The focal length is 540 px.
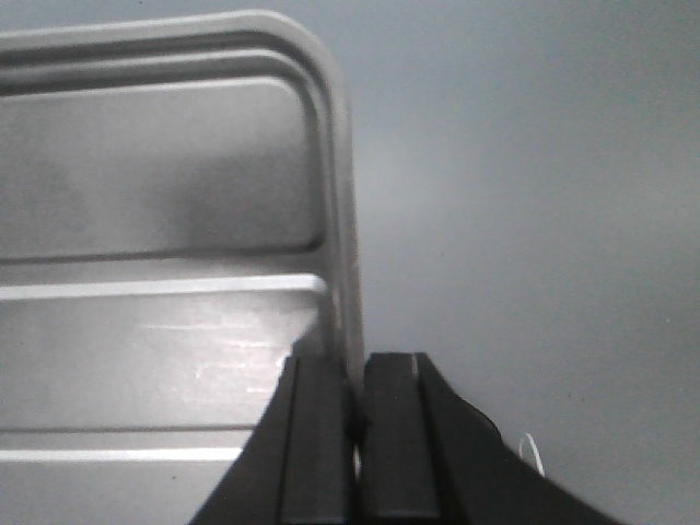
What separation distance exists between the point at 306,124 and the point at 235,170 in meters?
0.02

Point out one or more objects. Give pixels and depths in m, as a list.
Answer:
- tray (154, 197): 0.132 m

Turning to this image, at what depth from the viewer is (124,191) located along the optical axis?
0.430 feet

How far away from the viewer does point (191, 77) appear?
11.3cm

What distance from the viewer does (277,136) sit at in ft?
0.38

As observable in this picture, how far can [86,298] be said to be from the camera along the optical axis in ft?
0.45

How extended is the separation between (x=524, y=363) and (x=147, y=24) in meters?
0.97

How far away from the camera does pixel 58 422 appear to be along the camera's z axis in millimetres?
150

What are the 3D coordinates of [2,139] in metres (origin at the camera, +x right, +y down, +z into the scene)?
(-0.085, -0.026, 0.134)

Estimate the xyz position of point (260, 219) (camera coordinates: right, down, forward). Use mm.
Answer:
(-21, -6, 130)

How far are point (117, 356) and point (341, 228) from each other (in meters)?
0.07

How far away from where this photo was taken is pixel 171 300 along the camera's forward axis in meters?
0.14

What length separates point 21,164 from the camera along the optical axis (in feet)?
0.42

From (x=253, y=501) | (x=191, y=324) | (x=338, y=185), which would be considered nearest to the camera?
(x=253, y=501)

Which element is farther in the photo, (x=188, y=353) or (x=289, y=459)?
(x=188, y=353)

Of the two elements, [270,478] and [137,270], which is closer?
[270,478]

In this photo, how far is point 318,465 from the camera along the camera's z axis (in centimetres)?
7.8

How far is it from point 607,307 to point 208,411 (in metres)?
0.96
